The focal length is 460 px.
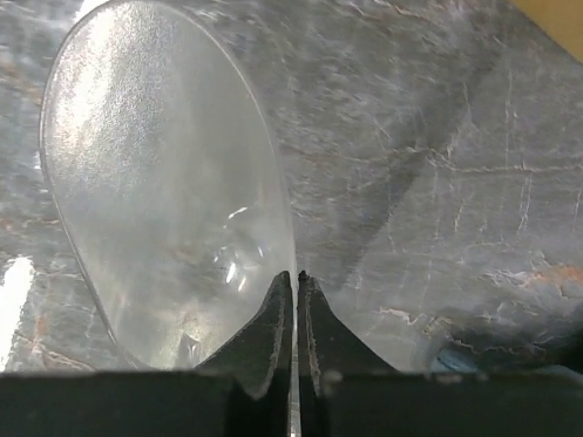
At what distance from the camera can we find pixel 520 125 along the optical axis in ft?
0.496

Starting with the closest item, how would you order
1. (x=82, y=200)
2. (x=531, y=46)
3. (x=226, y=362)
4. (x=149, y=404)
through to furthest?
(x=149, y=404) → (x=226, y=362) → (x=531, y=46) → (x=82, y=200)

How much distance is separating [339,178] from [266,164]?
0.026 metres

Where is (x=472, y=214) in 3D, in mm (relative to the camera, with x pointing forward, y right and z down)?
(165, 66, -1)

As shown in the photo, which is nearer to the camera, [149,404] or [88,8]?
[149,404]

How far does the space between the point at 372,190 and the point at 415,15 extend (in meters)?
0.058

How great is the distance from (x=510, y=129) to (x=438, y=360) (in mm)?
94

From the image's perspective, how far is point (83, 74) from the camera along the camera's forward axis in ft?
0.483

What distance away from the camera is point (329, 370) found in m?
0.075

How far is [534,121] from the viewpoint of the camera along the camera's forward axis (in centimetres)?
15.0

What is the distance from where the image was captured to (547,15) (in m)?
0.123

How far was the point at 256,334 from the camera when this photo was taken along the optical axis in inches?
3.73

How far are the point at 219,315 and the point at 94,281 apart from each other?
0.167 feet

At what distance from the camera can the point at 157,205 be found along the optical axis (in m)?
0.164

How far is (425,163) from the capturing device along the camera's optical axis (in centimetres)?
15.8

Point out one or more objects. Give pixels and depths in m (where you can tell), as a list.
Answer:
- clear scoop (164, 163)
- tan box (551, 5): 0.113 m

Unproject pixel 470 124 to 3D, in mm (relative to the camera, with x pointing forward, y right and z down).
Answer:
(152, 60, -31)

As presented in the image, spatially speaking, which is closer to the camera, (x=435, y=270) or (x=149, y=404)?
(x=149, y=404)
